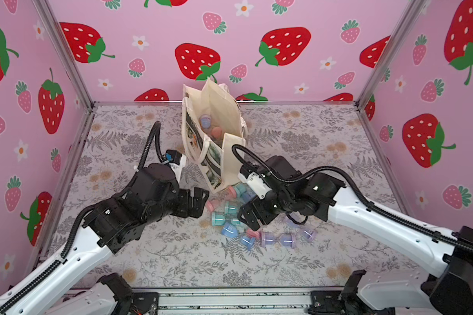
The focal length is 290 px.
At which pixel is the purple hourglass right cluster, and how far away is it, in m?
(314, 237), 0.858 m
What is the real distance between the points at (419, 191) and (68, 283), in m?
1.02
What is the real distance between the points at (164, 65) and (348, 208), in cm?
85.4
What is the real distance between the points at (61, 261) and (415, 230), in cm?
55.4
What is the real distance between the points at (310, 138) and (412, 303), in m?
0.66
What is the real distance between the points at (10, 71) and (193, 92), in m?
0.52
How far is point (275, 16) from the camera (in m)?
0.97
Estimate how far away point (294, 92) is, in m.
1.24
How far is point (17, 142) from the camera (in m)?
0.82
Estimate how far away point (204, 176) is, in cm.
100.8
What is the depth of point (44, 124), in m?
0.95
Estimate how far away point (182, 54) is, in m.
1.09
